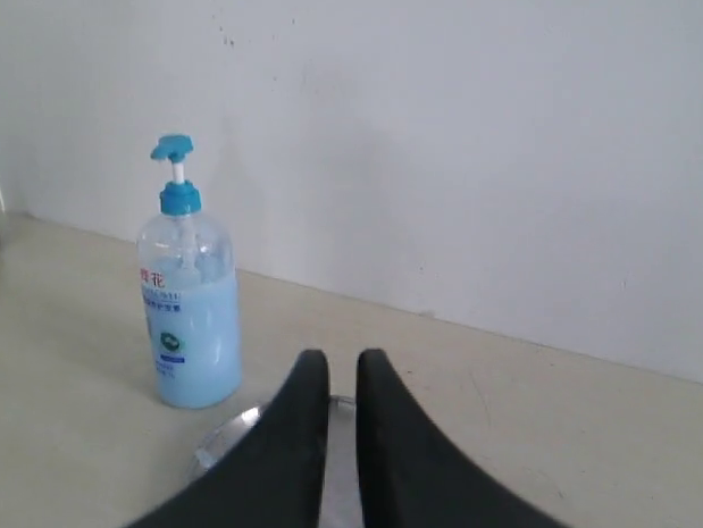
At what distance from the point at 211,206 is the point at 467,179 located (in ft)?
1.244

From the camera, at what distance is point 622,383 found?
24.40 inches

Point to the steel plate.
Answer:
(229,438)

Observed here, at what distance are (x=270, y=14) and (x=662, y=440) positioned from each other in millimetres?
610

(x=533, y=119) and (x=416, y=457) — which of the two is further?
(x=533, y=119)

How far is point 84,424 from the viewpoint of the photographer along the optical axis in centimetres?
55.7

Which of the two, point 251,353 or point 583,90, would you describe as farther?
point 251,353

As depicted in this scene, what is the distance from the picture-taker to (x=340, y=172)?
69.3 cm

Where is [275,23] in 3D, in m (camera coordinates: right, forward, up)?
(-0.089, 0.647, 0.282)

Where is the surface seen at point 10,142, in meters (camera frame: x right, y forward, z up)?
(-0.575, 0.946, 0.206)

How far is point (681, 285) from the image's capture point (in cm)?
57.9

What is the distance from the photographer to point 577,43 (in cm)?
52.3

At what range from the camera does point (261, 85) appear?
2.264 feet

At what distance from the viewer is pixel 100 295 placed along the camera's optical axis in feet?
2.577

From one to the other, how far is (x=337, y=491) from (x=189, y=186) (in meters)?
0.298

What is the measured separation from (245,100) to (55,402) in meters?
0.408

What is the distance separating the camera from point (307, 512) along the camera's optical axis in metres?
0.065

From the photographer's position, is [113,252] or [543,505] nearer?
[543,505]
